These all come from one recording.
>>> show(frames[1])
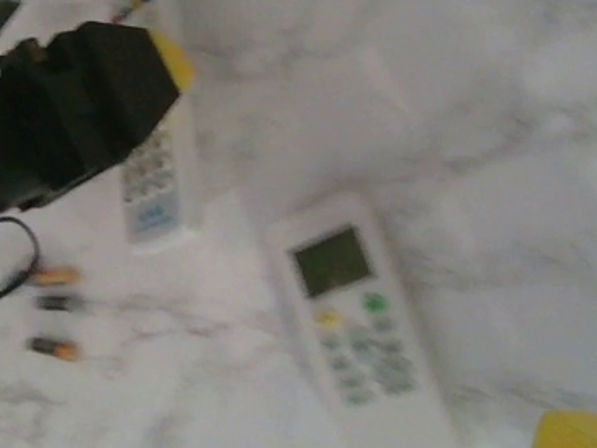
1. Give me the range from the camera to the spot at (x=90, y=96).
27.2 cm
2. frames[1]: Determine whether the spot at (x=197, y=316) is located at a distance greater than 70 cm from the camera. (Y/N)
N
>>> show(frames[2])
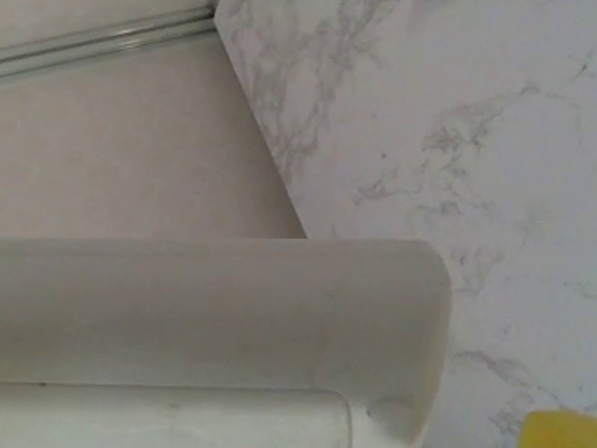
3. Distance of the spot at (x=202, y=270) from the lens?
9.0 cm
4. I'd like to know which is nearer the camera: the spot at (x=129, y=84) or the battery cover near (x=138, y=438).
the battery cover near (x=138, y=438)
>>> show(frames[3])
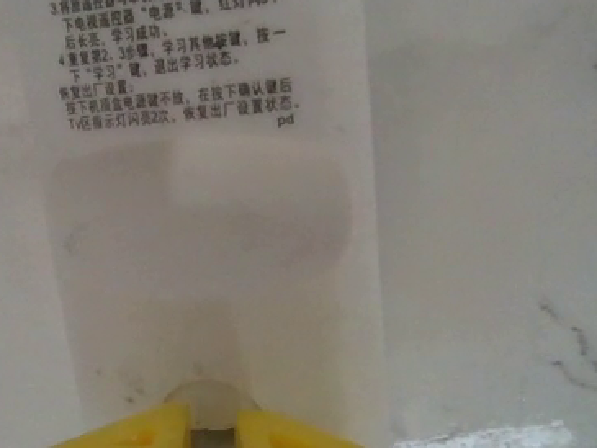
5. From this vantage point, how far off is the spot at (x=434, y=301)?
10.7 cm
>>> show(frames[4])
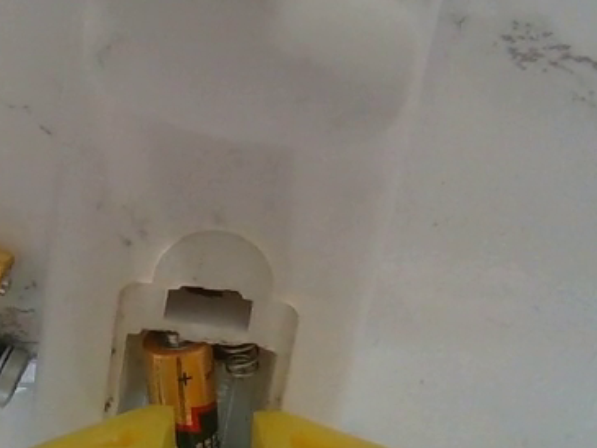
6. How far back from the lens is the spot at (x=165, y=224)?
8.5 cm
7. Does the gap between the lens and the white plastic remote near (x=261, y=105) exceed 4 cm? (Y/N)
Y
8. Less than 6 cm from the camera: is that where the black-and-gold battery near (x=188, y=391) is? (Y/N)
N
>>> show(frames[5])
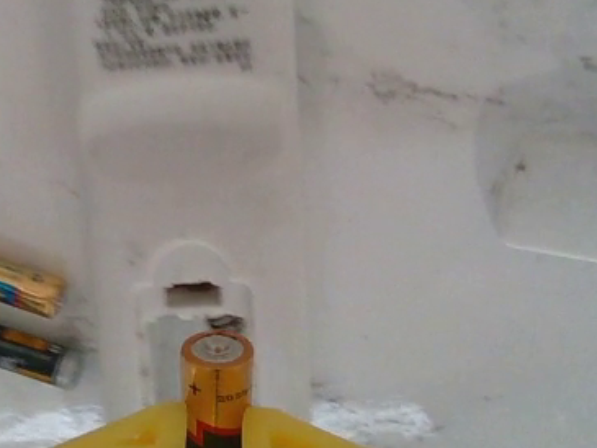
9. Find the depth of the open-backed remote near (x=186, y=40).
12.5 cm
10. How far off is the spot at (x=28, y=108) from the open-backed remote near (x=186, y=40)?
4.7 cm
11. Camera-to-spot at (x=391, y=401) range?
16.6 cm
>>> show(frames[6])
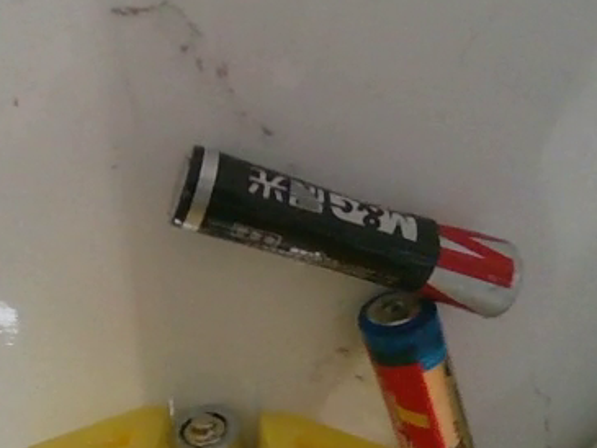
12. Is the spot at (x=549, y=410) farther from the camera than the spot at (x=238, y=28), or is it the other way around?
the spot at (x=549, y=410)
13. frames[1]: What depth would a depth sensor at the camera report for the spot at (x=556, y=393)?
28.5 cm
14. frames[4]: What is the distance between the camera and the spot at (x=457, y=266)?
11.5 cm
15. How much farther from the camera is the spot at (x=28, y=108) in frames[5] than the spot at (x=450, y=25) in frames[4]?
4.3 cm
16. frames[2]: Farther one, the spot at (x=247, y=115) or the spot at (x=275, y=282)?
the spot at (x=247, y=115)
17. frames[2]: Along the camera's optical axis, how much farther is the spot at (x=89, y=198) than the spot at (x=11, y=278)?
68.7 cm
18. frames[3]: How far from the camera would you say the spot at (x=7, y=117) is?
10.4 cm
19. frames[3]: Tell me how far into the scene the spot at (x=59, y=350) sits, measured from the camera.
11.7 cm
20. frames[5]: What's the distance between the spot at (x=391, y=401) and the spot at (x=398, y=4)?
9.5 cm
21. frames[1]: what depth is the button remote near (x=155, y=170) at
32.1 cm
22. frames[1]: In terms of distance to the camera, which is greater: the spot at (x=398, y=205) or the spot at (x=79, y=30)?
the spot at (x=398, y=205)
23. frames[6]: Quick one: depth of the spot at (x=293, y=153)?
8.0 cm
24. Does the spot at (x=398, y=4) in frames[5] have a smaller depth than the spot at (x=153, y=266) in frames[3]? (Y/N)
N
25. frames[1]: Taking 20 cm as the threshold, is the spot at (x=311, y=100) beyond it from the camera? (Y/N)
Y
